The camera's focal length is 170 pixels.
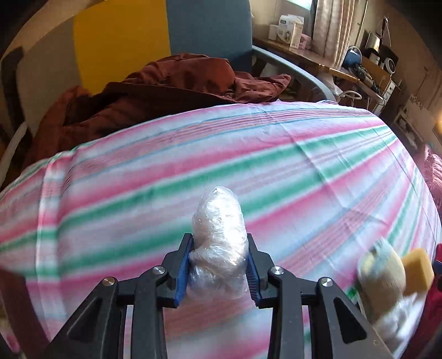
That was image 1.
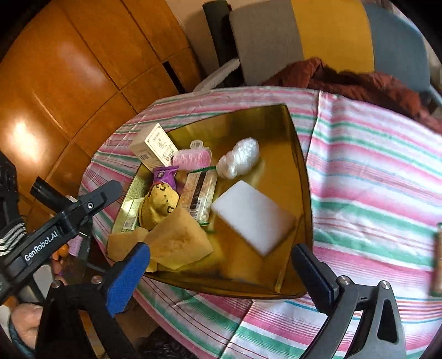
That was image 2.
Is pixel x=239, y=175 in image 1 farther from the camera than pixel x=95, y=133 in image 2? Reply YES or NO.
NO
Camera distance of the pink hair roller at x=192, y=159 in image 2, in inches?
about 11 in
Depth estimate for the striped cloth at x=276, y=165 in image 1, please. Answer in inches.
about 7 in
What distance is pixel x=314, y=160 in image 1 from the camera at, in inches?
about 8 in
